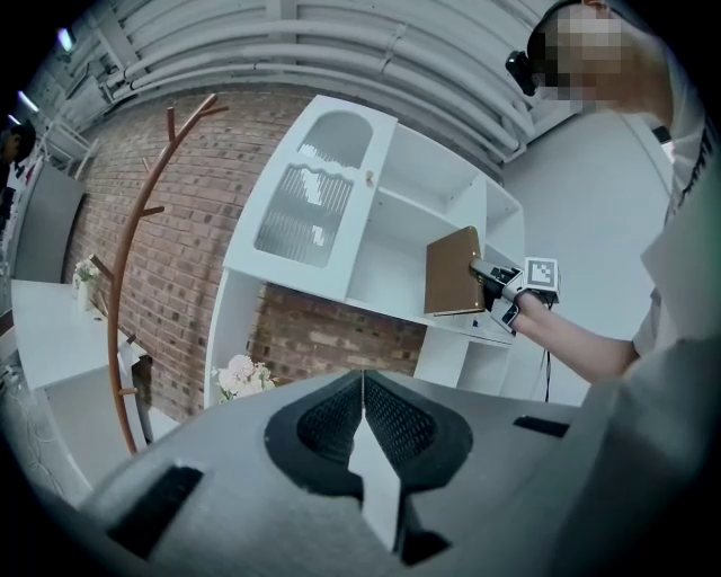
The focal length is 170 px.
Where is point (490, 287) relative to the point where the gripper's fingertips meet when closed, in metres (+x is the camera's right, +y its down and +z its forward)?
(0.274, -0.054, 0.207)

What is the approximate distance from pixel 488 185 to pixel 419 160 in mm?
312

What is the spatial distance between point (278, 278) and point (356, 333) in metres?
0.449

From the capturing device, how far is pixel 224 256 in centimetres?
60.3

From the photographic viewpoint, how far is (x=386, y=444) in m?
0.082

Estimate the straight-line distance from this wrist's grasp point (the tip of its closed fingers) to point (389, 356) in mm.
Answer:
693

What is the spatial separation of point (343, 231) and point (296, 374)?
611mm

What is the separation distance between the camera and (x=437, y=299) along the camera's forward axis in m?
0.432

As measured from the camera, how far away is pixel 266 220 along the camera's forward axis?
0.356m

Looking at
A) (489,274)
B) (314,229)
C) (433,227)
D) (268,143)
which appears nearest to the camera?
(489,274)

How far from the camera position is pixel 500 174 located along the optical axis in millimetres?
1023

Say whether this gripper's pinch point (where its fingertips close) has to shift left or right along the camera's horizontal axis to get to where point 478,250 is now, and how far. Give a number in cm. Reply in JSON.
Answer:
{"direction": "right", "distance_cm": 28.7}

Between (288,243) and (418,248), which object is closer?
(288,243)

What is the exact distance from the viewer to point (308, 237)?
1.232ft

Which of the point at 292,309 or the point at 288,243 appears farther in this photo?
the point at 292,309

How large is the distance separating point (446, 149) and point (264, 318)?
977 millimetres

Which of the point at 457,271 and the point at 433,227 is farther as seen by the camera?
the point at 433,227

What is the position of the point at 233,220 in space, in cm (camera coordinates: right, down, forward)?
(-55.2, -29.7, 61.3)

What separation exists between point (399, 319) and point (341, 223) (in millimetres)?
523

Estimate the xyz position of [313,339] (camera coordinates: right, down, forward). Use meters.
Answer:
(-0.192, 0.213, 0.673)

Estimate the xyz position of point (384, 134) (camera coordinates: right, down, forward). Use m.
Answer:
(0.076, -0.481, 0.422)

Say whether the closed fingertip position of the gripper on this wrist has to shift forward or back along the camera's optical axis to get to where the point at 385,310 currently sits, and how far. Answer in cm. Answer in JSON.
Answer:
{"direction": "forward", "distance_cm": 30.9}

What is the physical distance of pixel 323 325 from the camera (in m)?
0.684

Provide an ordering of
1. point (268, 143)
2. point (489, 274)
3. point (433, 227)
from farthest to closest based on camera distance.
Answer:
point (268, 143) > point (433, 227) > point (489, 274)

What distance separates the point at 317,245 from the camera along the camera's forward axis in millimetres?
378

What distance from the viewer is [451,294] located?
39.8 centimetres

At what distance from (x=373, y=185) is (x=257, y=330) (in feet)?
2.207
